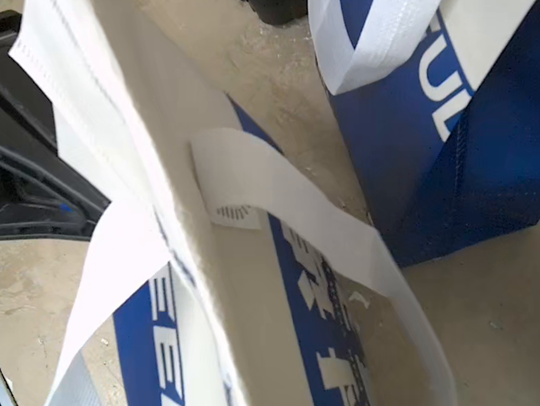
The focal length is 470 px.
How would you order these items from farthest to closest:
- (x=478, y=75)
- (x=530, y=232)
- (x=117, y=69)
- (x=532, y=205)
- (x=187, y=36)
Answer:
1. (x=187, y=36)
2. (x=530, y=232)
3. (x=532, y=205)
4. (x=478, y=75)
5. (x=117, y=69)

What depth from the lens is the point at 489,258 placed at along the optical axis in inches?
13.49

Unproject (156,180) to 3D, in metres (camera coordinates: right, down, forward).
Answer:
(-0.023, -0.004, 0.096)

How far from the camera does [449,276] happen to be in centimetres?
34.3

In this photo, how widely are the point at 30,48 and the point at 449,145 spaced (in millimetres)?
172

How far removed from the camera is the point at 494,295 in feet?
1.09

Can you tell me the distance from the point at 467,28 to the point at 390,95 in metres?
0.07

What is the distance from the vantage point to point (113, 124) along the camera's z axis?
0.337 ft

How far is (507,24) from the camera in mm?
162

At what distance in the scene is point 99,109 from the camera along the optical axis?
105 millimetres

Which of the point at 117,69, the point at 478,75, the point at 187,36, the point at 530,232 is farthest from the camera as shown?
the point at 187,36

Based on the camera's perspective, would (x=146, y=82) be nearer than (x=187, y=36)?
Yes

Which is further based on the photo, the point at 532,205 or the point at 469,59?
the point at 532,205

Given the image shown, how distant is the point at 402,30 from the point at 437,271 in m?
0.20

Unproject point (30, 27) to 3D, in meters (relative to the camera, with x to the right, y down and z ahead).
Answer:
(-0.059, -0.040, 0.116)

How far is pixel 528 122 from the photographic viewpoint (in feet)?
0.78

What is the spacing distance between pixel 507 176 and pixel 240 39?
11.71 inches

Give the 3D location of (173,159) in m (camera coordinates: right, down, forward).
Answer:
(-0.021, -0.009, 0.100)

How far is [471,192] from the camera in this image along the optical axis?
27.2cm

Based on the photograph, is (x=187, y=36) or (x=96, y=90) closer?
(x=96, y=90)

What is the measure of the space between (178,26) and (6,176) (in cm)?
34.8

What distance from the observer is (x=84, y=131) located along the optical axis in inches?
4.30

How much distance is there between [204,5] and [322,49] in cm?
25.9
